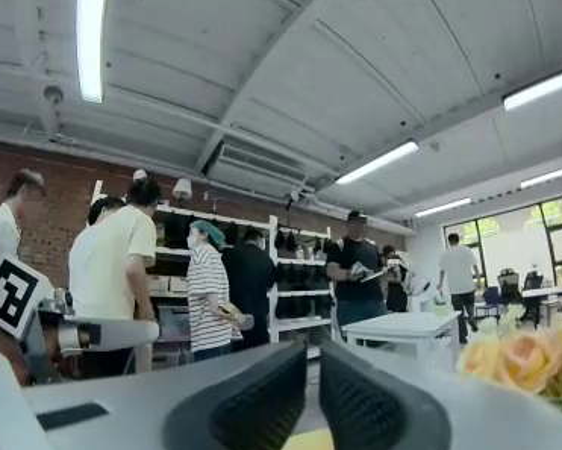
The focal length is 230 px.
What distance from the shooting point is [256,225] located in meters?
2.93

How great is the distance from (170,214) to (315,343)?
2.90 metres

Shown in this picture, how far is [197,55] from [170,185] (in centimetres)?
179.8

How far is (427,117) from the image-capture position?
2.29 meters

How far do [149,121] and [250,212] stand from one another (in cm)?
189.8

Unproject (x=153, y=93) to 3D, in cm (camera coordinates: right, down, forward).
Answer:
(-141.9, -141.1, 219.6)

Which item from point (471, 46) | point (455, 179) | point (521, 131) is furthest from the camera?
point (455, 179)

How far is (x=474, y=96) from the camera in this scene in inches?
70.79

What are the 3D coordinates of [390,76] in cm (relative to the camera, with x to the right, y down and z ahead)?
(102.3, -148.1, 184.9)

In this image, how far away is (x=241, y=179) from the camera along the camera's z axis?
3.42 metres

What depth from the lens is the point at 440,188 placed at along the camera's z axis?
3942 mm

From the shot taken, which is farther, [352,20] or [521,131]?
[521,131]

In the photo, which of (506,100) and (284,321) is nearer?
(506,100)

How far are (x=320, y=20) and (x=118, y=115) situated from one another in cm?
253.6

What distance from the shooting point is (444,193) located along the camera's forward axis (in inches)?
151.66

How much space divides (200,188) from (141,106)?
133.9 cm

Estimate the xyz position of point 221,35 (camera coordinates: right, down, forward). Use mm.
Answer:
(-547, -1574, 1609)

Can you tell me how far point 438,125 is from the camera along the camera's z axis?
7.364ft

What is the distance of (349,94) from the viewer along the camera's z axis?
2.16 meters

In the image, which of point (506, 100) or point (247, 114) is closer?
point (506, 100)

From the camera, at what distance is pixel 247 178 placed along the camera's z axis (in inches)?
131.39

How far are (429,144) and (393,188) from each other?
5.080 ft

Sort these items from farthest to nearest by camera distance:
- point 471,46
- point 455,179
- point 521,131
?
point 455,179 → point 521,131 → point 471,46
